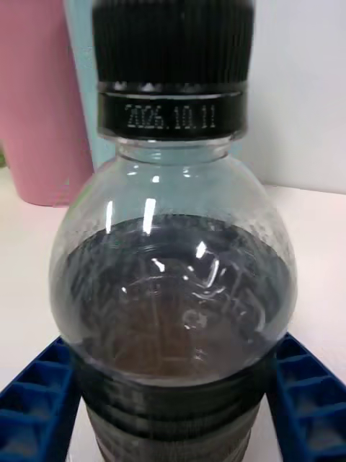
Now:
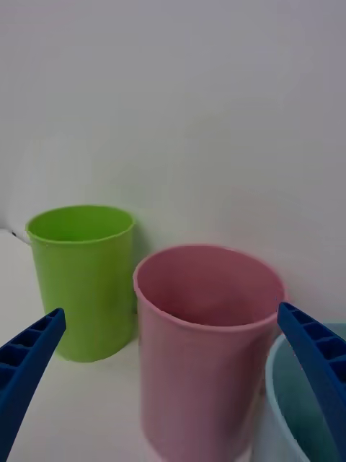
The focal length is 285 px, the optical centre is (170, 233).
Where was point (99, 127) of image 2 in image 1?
out of view
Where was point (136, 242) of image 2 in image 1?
out of view
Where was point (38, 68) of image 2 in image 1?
out of view
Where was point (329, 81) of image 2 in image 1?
out of view
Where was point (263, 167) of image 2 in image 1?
out of view
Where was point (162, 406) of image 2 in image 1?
[17, 134]
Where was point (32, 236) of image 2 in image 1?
out of view
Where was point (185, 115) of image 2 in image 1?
out of view
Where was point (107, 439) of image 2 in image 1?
out of view
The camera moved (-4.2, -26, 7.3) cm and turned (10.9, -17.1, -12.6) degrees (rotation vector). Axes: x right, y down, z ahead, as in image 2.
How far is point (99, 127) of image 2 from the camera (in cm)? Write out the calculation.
In image 1: out of view, so can't triangulate
Estimated depth ≈ 48.8 cm
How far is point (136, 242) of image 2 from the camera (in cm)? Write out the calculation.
In image 1: out of view, so can't triangulate
Estimated depth ≈ 51.5 cm
